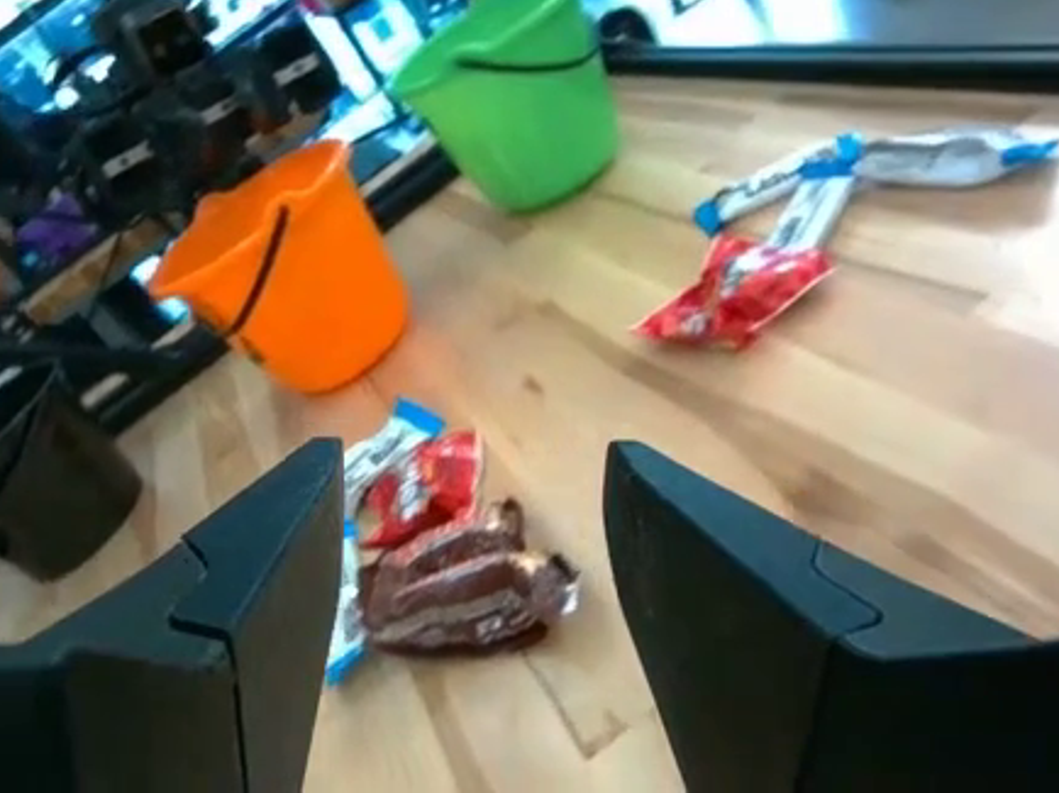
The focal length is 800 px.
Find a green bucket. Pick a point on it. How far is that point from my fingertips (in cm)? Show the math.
Where the fingertips would meet: pixel (496, 486), depth ≈ 10.9 cm
Green bucket: pixel (501, 81), depth ≈ 51.9 cm
Ahead = object depth - fingertip depth = 51.9 - 10.9 = 41.0 cm
Right of the fingertips ≈ 4.3 cm
Down from the fingertips ≈ -19.4 cm
Distance = sqrt(ahead^2 + right^2 + down^2) = sqrt(41.0^2 + 4.3^2 + (-19.4)^2) = 45.6 cm
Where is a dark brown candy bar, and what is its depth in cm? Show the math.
Pixel: (496, 596)
Edge pixels: (467, 563), (476, 650)
Apparent size = sqrt((476 - 467)^2 + (650 - 563)^2) = 87 px
True size ≈ 3.5 cm
Depth = focal length * true size / apparent size = 800 * 3.5 / 87 = 32.2 cm
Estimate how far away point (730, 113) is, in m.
0.55
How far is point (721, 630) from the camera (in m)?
0.07
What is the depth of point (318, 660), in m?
0.09
